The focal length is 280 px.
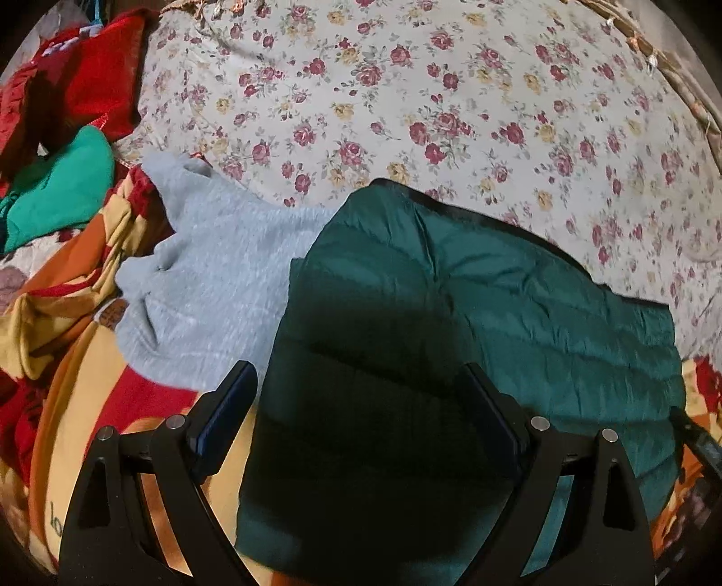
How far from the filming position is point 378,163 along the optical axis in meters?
0.28

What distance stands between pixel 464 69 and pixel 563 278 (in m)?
0.26

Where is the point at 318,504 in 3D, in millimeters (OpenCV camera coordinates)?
(-16, 81, 89)

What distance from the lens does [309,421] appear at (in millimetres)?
107

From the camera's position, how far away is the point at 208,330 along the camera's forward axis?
0.19 m

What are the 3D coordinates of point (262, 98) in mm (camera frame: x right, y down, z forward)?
(-125, -263, 282)

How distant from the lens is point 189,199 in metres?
0.25

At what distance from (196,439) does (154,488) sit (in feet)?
0.47

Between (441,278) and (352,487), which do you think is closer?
(352,487)

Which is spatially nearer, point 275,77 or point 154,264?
point 154,264

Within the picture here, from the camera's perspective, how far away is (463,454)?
103 millimetres

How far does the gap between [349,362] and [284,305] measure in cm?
10.5

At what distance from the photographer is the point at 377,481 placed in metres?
0.10

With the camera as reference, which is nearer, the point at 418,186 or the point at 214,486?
the point at 214,486

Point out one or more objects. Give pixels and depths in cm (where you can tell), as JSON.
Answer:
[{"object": "dark green quilted jacket", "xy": [496, 280], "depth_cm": 16.3}, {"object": "light grey fuzzy sweater", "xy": [211, 280], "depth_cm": 24.7}, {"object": "bright green garment", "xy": [59, 189]}]

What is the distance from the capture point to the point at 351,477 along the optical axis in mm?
96

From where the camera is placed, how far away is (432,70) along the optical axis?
0.769ft

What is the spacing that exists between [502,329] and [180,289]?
0.886 ft
